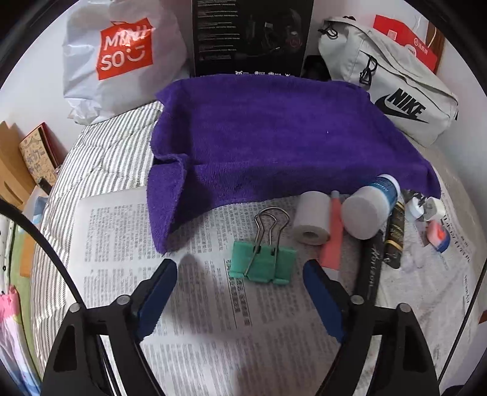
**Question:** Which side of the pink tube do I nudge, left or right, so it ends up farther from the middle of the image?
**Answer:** left

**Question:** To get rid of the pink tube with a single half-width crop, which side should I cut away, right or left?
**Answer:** right

